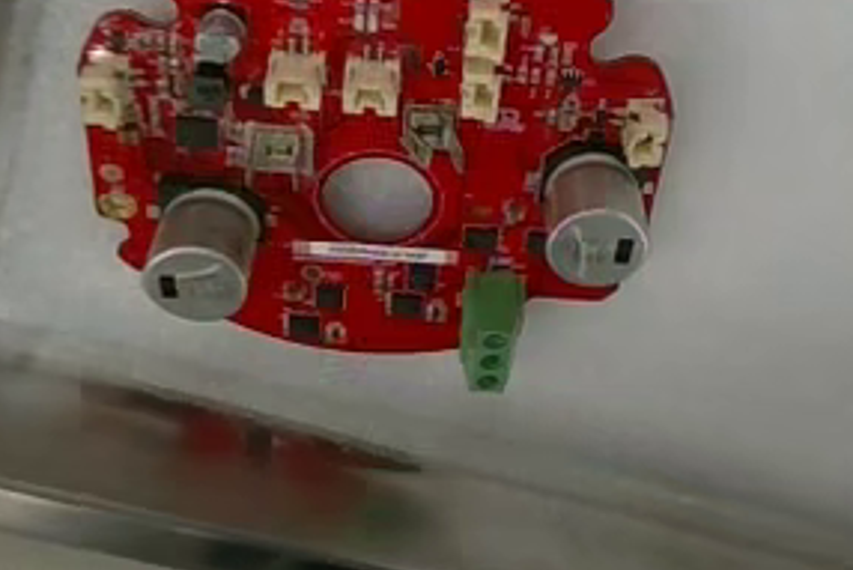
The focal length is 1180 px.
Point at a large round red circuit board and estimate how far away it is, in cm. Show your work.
Pixel: (484, 64)
Opposite edges: (85, 123), (669, 123)
Size in pixels = 669 - 85 = 584 px
True size ≈ 8.9 cm
Depth = focal length * true size / size in pixels = 1180 * 8.9 / 584 = 18.0 cm
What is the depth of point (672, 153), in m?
0.204
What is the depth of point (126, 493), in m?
0.203
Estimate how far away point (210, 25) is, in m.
0.167
